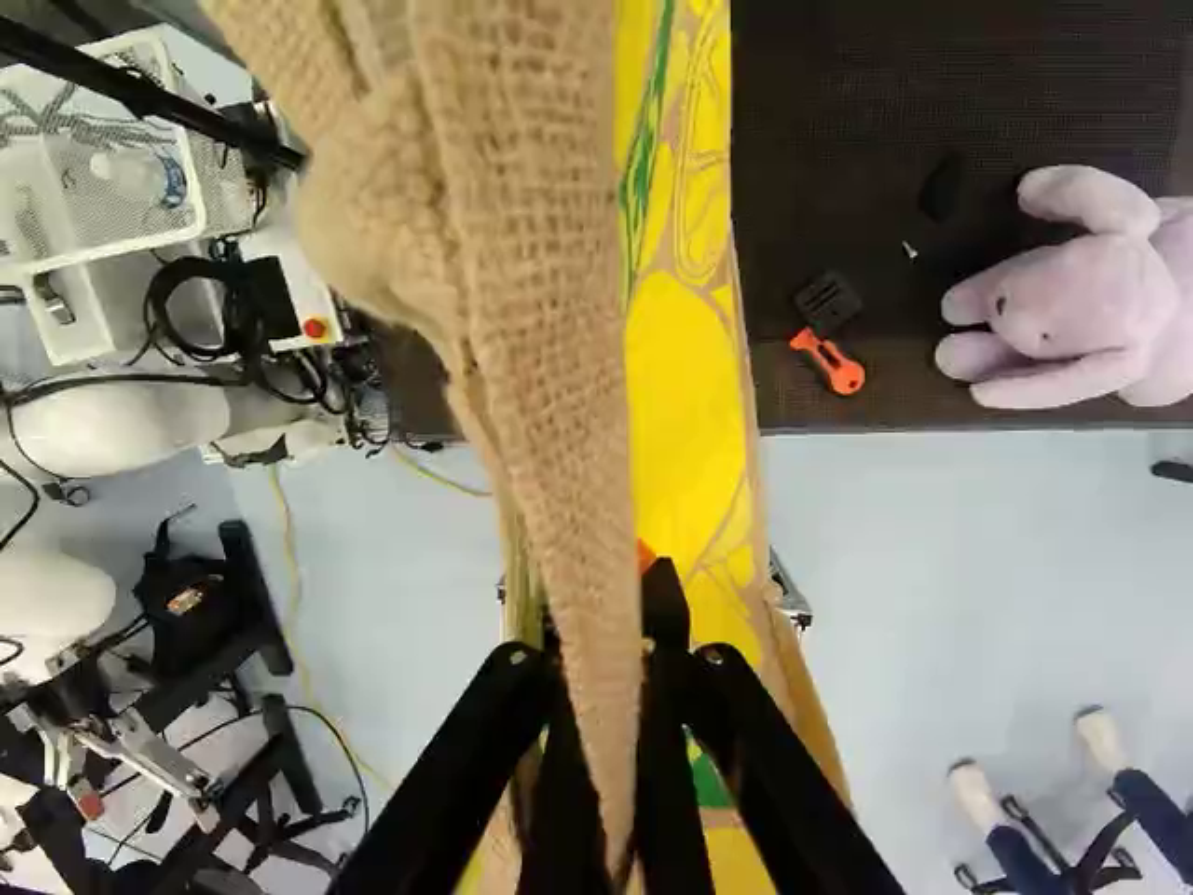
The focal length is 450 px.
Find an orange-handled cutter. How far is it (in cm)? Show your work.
Location: (826, 362)
Opposite edges: (798, 330), (858, 390)
Apparent span = √((858 - 798)² + (390 - 330)²) = 85 px
Physical span ≈ 10.3 cm
Distance = focal length · physical span / apparent span = 450 · 10.3 / 85 = 54.5 cm
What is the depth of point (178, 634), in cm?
126.7
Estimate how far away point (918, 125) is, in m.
0.46
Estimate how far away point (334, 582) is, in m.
1.43
